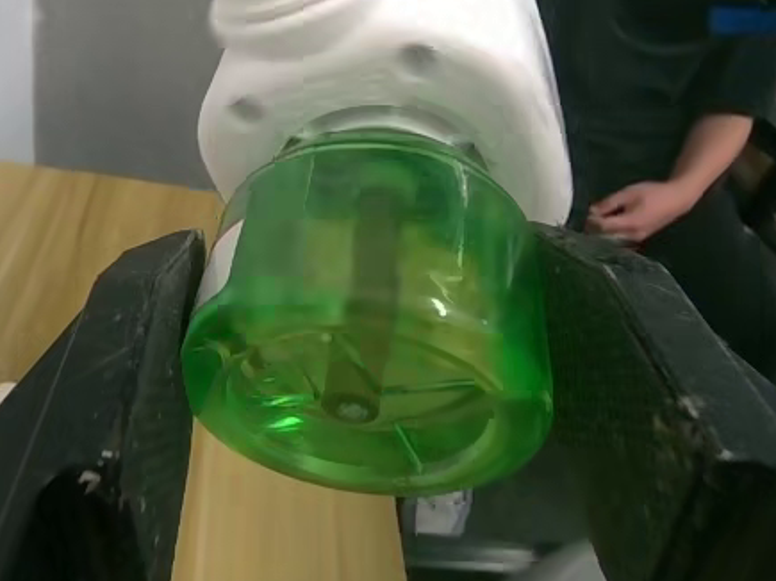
Check whether the green bottle located at 361,337 measures more than 3 cm from side to side.

yep

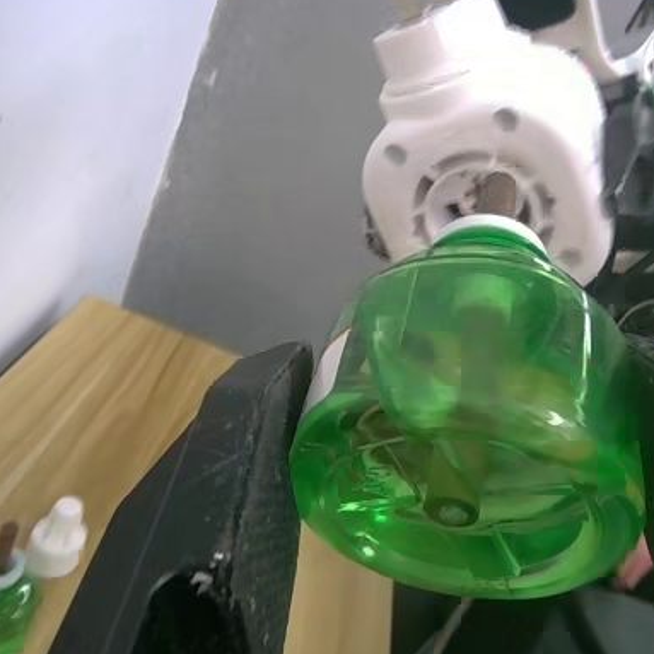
Check whether the small white cap located at 57,530 measures more than 7 cm from side to side.

nope

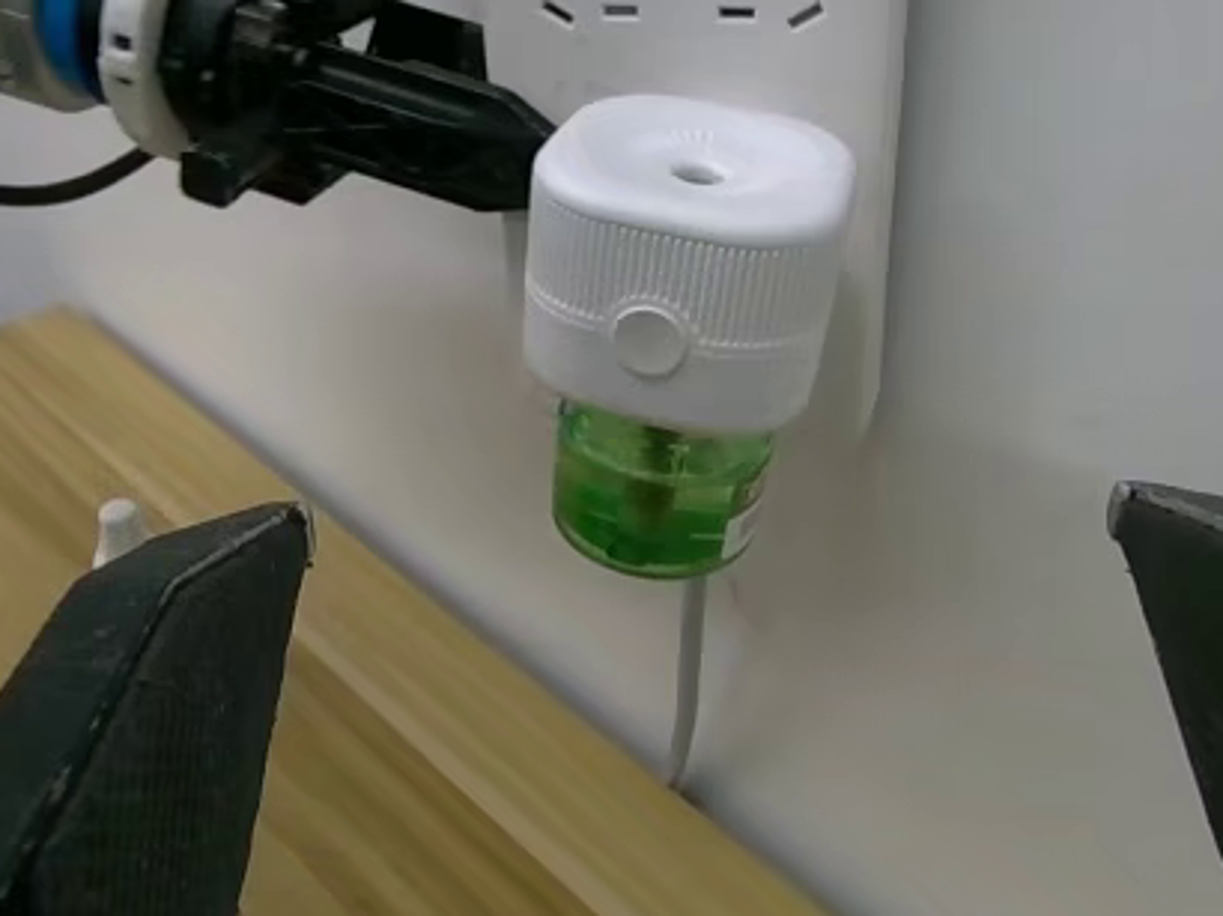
Check whether the green liquid bottle located at 663,487 measures more than 3 cm from side to side.

yep

